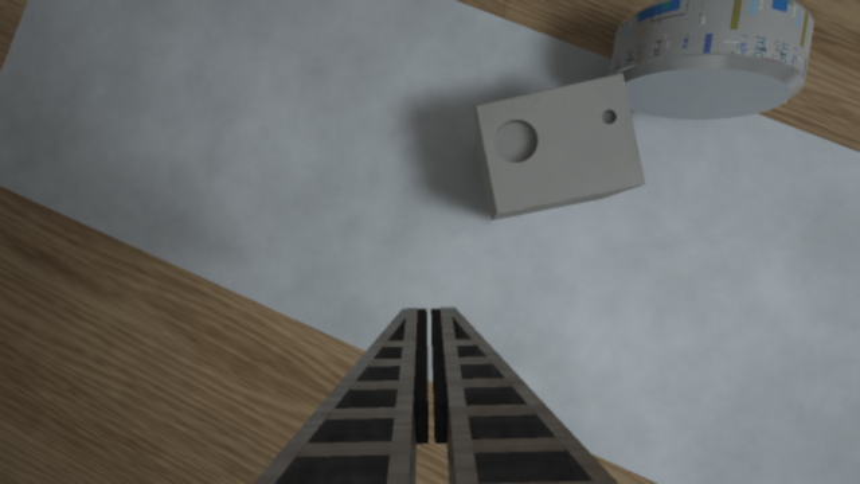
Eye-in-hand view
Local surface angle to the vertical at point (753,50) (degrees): 85
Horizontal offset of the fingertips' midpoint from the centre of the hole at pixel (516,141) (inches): 3
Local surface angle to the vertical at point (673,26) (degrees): 51
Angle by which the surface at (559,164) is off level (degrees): 0
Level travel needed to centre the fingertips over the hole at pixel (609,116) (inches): 4
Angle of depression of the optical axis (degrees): 85
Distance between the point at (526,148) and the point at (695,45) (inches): 3
